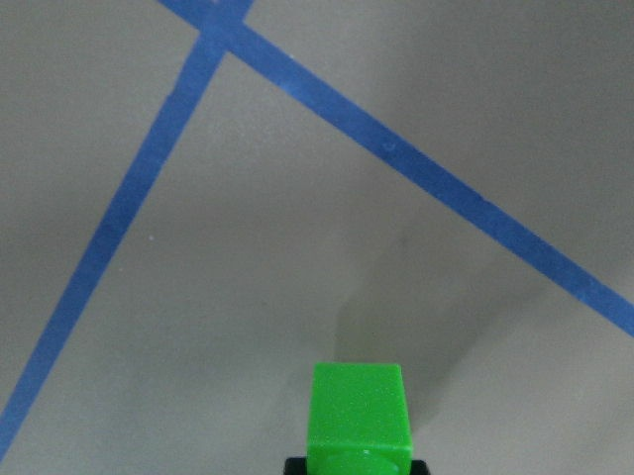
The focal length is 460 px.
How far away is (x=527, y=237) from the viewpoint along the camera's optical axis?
6.57 inches

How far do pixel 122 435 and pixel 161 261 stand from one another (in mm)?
91

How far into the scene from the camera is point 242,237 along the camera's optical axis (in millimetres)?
172

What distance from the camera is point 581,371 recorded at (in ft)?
0.606

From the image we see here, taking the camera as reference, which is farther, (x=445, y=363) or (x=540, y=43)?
(x=445, y=363)

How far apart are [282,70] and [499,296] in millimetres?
115

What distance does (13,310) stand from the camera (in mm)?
188

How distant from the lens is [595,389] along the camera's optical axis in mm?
187

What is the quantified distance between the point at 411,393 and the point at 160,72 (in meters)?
0.157

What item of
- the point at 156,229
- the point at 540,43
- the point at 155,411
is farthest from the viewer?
the point at 155,411

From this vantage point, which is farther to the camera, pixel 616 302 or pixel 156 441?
pixel 156 441

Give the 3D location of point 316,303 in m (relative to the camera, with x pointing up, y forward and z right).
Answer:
(-0.027, 0.180, -0.001)

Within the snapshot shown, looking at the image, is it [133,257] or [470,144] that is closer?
[470,144]

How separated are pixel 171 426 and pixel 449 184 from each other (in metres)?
0.158

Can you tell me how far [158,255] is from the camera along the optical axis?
0.580 ft

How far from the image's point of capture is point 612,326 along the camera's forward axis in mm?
177

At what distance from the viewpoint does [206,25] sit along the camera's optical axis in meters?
0.147

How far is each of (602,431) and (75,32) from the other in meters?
0.255

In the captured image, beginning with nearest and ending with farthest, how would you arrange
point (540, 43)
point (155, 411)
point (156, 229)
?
1. point (540, 43)
2. point (156, 229)
3. point (155, 411)

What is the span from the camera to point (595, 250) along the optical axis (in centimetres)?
16.7

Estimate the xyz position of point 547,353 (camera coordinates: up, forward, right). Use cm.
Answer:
(-4.7, 18.3, 9.1)

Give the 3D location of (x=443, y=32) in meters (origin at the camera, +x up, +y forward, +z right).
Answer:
(0.064, 0.144, 0.039)

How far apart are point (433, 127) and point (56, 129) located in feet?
0.431
